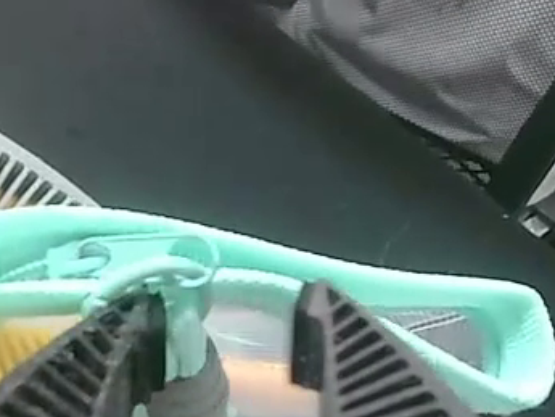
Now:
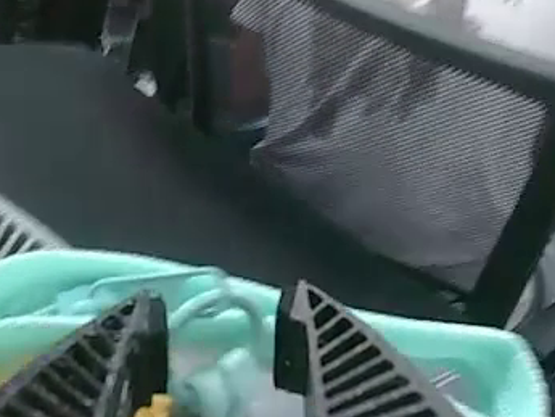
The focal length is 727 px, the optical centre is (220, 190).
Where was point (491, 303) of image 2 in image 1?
[518, 176]
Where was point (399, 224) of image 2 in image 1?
[431, 92]
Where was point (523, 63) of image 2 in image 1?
out of view
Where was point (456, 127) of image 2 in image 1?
out of view
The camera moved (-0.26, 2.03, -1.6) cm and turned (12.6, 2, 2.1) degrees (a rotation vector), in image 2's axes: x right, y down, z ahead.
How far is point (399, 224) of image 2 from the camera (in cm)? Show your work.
In image 1: (431, 92)
Lens distortion: small
With the camera's turn undone = (431, 92) rotated by (-12.6, -2, -2.1) degrees = (402, 246)
Disparity in y = 246 − 224 = 22 px
Pixels from centre = 246 − 190 = 56 px
Depth = (focal length × move down − pixels from centre × move ahead) ÷ disparity = (727 × 2.03 − 56 × (-1.6)) ÷ 22 = (1475.81 − (-89.6)) ÷ 22 = 1565.41 ÷ 22 = 71.2 cm
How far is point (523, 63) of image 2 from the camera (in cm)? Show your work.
In image 1: out of view, so can't triangulate
Depth ≈ 56.4 cm
